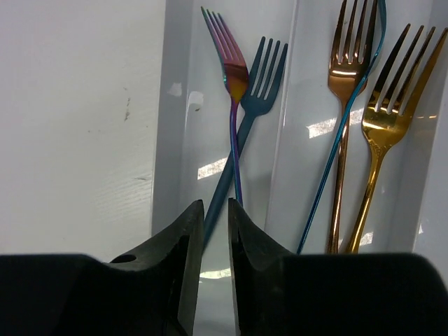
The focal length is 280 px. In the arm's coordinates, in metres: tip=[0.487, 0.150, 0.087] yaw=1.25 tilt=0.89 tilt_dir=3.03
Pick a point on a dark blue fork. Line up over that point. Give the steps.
Dark blue fork: at (257, 101)
Spot straight below the gripper: (234, 196)
Offset right in the image: about 0.017 m
Offset up in the image: about 0.064 m
Image right, in the arm's axes = (cos(yaw), sin(yaw)) = (cos(1.25), sin(1.25)) = (0.315, 0.949)
Image up, in the arm's axes = (-sin(yaw), cos(yaw)) = (-0.949, 0.315)
Move = offset right * image right + offset up * image up = 0.017 * (0.315, 0.949) + 0.064 * (-0.949, 0.315) = (-0.055, 0.036) m
New position = tip + move = (0.487, 0.150) + (-0.055, 0.036) = (0.432, 0.186) m
Length of the move = sqrt((-0.055)^2 + 0.036^2) = 0.066 m
Lined up before moving (within 0.02 m)? 0.066 >= 0.02, so no
